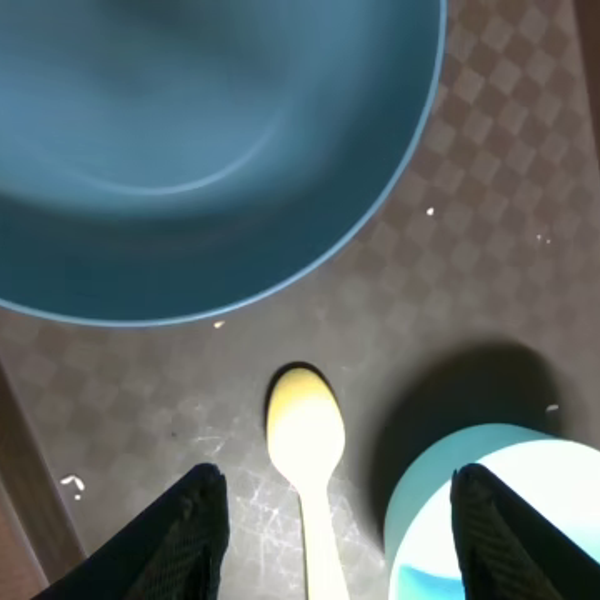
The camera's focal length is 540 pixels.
- gripper lateral delta to the light blue plastic cup near (574, 484): 0.111m right
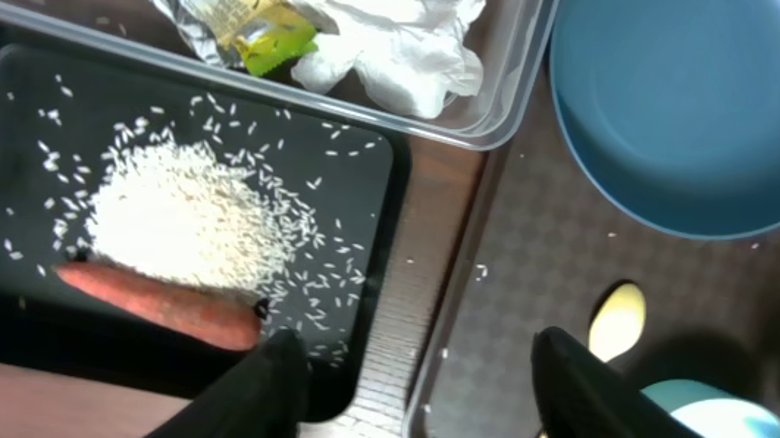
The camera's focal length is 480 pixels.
- gripper lateral delta to the black tray near (56, 331): 0.232m left
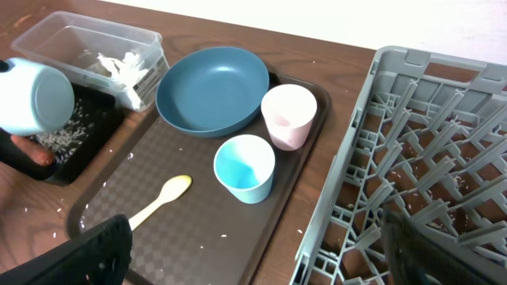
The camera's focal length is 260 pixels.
- gripper lateral delta to the brown tray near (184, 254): 0.092m left
